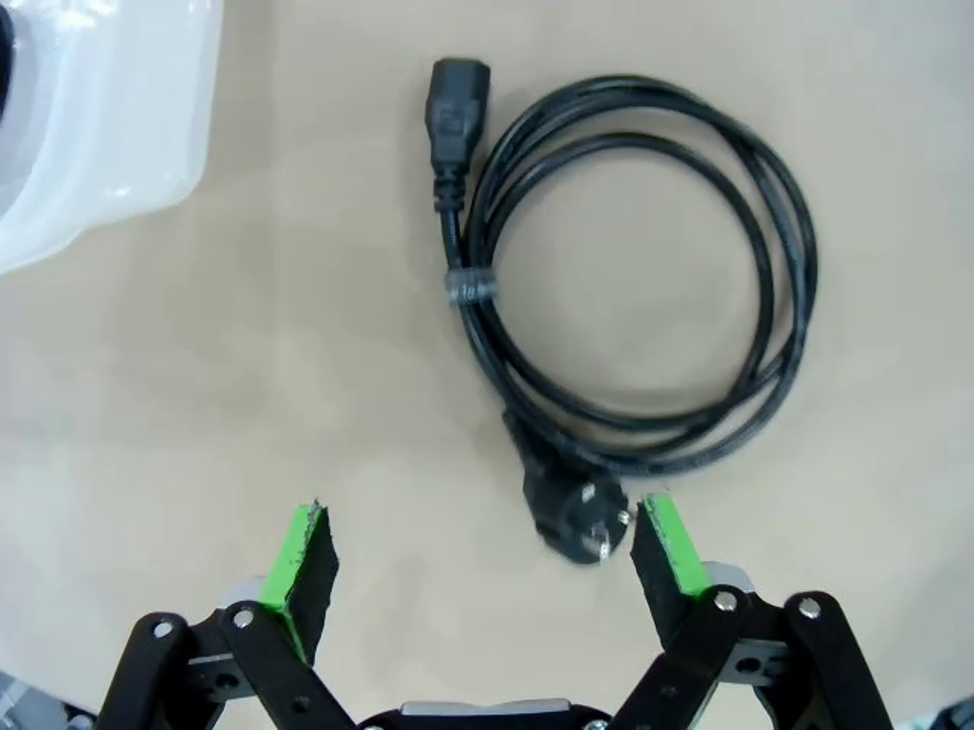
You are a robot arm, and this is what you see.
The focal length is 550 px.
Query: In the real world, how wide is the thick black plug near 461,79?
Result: 19 millimetres
